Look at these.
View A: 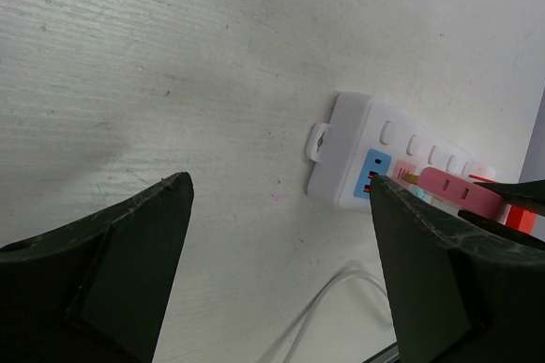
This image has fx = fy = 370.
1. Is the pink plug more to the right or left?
right
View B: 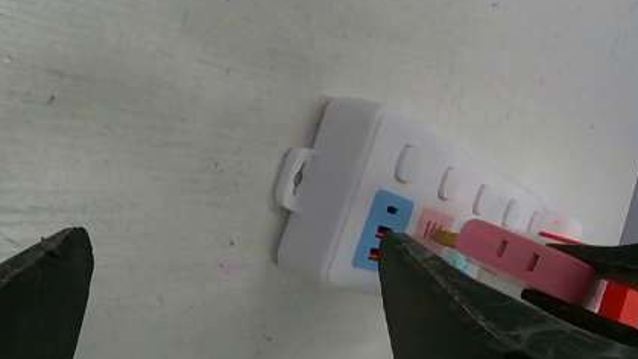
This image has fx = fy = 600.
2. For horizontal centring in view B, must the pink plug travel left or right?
left
